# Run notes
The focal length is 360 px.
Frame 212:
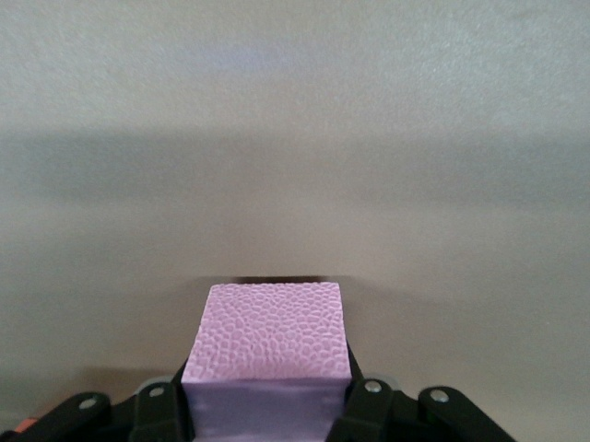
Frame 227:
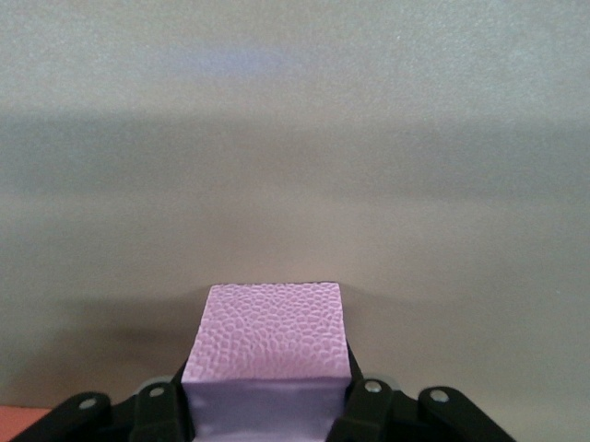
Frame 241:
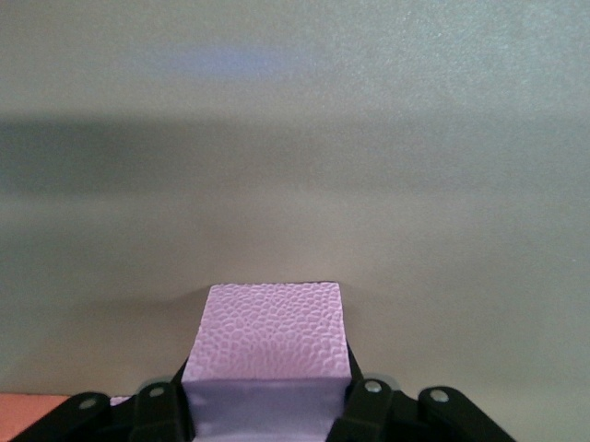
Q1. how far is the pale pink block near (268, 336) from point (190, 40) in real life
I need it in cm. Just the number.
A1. 11.4

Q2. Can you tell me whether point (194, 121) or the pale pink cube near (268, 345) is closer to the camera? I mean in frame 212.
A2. pale pink cube near (268, 345)

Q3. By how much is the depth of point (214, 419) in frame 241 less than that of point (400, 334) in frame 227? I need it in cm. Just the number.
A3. 5.9

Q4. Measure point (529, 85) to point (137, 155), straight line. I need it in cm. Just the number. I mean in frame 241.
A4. 16.1

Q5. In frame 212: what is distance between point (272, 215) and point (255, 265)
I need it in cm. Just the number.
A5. 2.8

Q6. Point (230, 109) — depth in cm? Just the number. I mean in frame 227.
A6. 14.1

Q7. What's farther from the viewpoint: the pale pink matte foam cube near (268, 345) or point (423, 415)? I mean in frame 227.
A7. pale pink matte foam cube near (268, 345)

